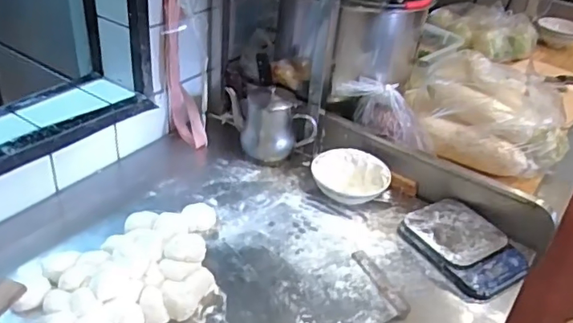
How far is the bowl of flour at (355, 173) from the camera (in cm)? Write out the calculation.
Edges: (311, 175), (391, 175)
Physical span ≈ 16.3 cm
Span in pixels = 391 − 311 = 80 px
Focal length ≈ 540 px
Depth = focal length × physical span ÷ span in pixels = 540 × 16.3 ÷ 80 = 110.0 cm
